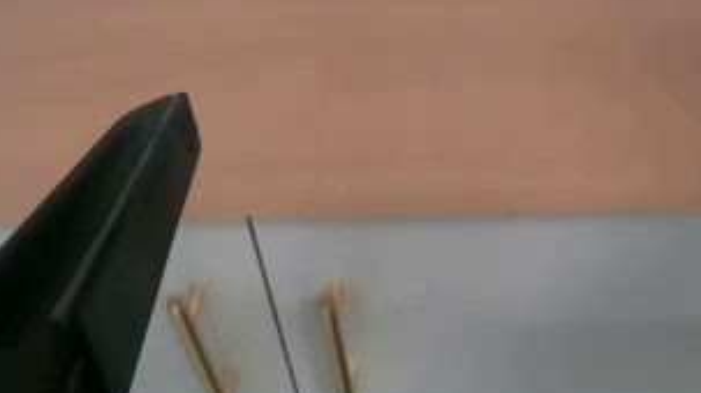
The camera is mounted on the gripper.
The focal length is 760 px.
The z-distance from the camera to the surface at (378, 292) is 0.404 m.
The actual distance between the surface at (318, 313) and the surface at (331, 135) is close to 0.100 m.
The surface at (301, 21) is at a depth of 0.439 m.
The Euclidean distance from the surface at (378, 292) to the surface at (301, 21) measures 0.164 m.
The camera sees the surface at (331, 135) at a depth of 0.368 m.
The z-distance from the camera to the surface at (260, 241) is 0.371 m.
